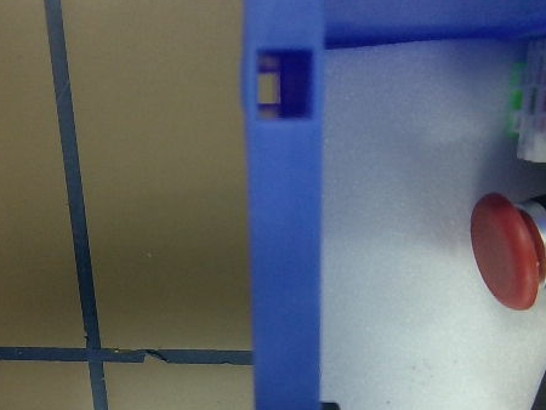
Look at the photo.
camera range to the spot at pixel (x=262, y=155): 8.8 centimeters
the spot at pixel (x=20, y=7) depth value: 33.9 centimeters
the spot at pixel (x=205, y=120) depth from viewpoint: 33.9 centimeters
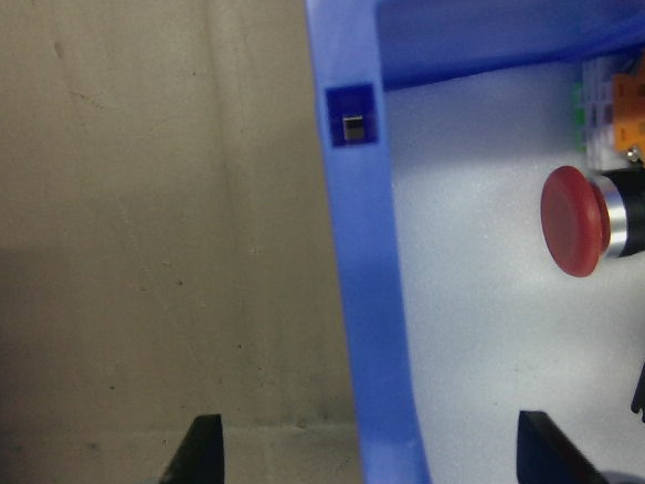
camera range to the red mushroom button at (x=575, y=219): 17.6 centimeters
the spot at pixel (x=626, y=251) depth value: 17.7 centimeters
the spot at pixel (x=69, y=239) depth from viewpoint: 23.8 centimeters
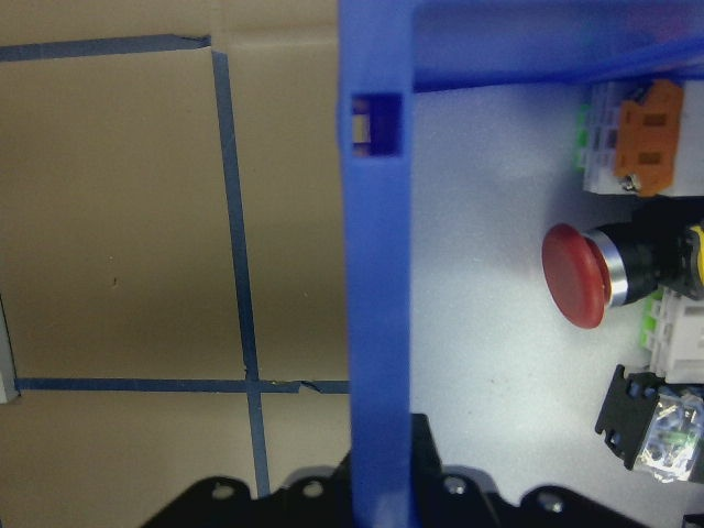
camera range to the spot at pixel (x=26, y=184): 35.8 centimeters
the spot at pixel (x=63, y=430) depth value: 40.2 centimeters
the spot at pixel (x=53, y=298) depth from viewpoint: 37.7 centimeters
